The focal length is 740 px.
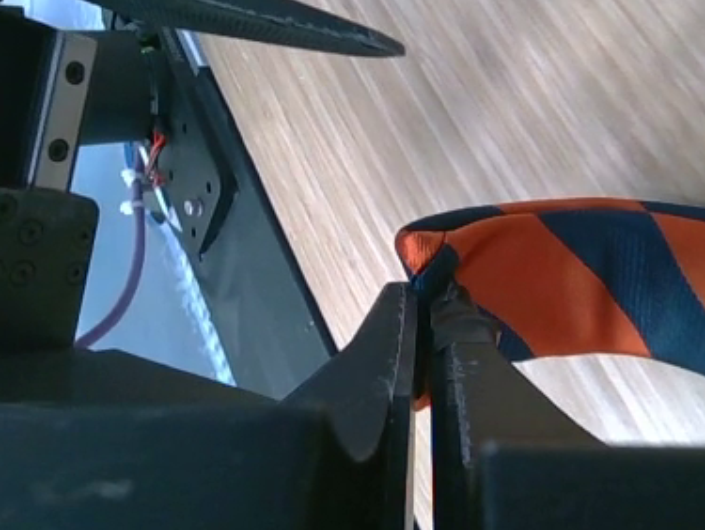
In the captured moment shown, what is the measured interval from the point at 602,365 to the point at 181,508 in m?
0.174

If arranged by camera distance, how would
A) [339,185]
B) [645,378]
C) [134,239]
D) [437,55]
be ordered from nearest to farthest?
[645,378]
[437,55]
[339,185]
[134,239]

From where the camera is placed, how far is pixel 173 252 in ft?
1.527

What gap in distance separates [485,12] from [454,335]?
0.126 m

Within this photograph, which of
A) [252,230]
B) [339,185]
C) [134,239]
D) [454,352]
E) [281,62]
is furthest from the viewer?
[134,239]

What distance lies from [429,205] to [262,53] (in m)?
0.130

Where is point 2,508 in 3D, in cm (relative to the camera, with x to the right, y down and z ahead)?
(-1.5, 1.0, 3.5)

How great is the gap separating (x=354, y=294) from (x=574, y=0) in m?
0.155

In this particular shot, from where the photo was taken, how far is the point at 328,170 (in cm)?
29.7

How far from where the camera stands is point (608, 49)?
16.9cm

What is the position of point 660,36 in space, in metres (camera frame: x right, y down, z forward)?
(0.069, -0.051, 0.156)

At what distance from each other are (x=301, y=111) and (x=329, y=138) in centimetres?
2.4

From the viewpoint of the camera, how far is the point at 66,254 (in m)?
0.193

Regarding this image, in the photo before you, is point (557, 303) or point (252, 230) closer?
point (557, 303)

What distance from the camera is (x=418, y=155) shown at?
24.4 centimetres

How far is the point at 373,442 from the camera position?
7.3 cm

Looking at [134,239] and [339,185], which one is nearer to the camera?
[339,185]

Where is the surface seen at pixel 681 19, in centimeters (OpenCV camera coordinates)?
(7.2, -5.4, 15.0)

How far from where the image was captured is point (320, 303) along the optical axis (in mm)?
325

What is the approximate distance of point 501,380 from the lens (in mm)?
91

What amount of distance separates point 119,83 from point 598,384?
0.305 m

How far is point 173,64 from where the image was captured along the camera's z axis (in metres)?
0.399

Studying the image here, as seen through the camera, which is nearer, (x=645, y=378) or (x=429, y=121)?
(x=645, y=378)
